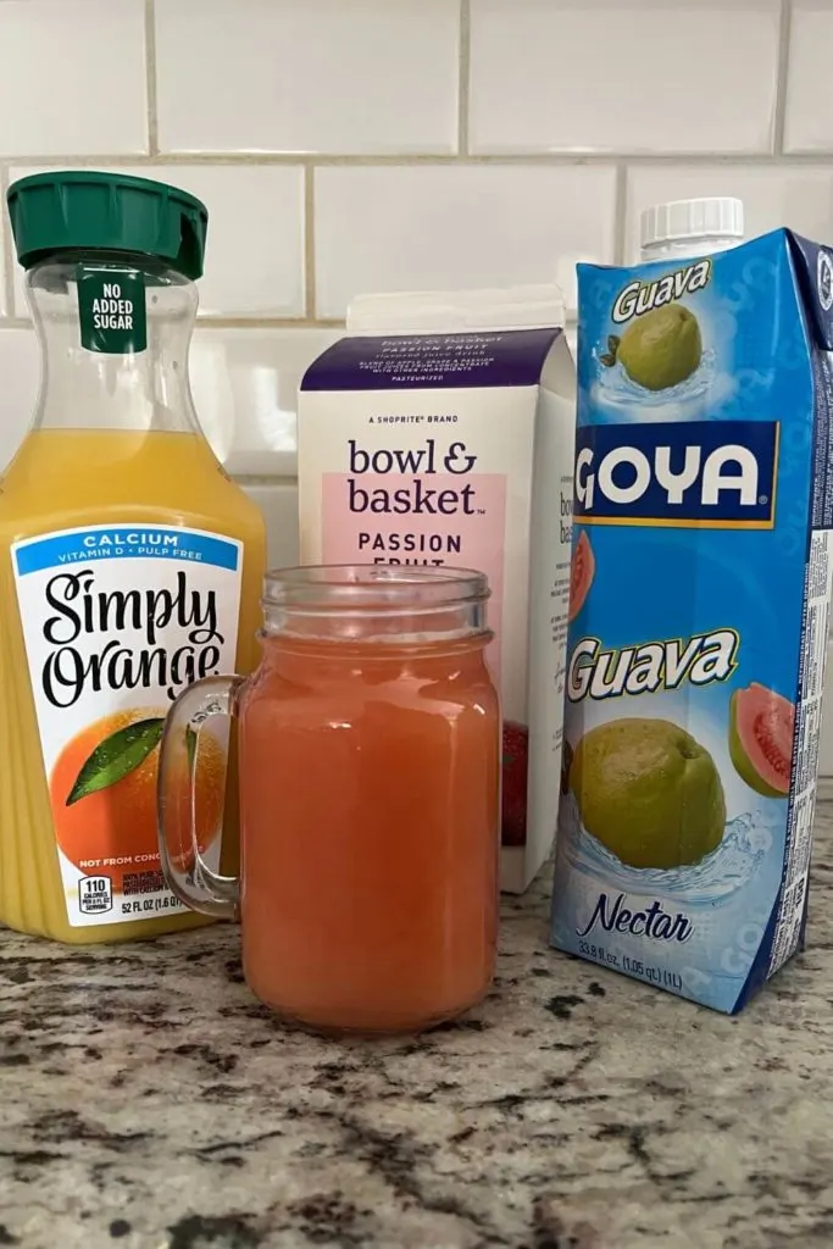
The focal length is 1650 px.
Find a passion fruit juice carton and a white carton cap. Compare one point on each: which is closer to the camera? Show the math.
Passion fruit juice carton: at (459, 492), depth ≈ 60.8 cm
White carton cap: at (692, 220), depth ≈ 51.6 cm
Compare the depths: 51.6 < 60.8
Answer: white carton cap
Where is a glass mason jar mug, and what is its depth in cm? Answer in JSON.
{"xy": [354, 797], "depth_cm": 50.1}
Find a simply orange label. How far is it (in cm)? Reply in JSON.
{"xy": [123, 694], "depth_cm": 56.6}
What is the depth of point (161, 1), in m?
0.703
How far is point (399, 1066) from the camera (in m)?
0.495
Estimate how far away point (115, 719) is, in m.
0.565
